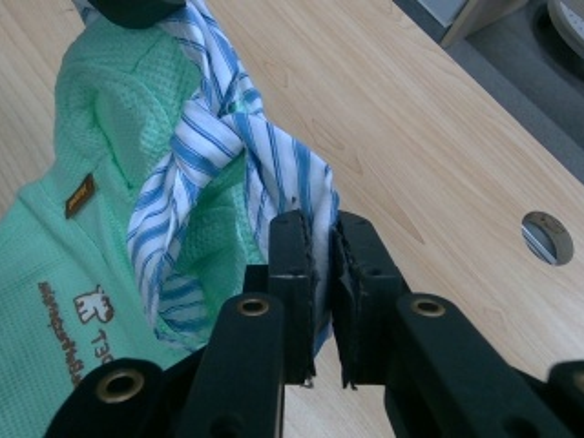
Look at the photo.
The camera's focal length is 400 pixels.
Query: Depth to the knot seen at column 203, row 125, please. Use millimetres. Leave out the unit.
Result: 94
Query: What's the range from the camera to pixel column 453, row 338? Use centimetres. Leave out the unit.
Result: 6.2
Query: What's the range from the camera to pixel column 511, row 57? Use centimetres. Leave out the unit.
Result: 136.3
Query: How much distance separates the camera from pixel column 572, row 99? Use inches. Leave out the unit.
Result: 52.6
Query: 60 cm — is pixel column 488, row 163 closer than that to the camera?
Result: yes
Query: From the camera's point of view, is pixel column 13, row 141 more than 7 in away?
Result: yes
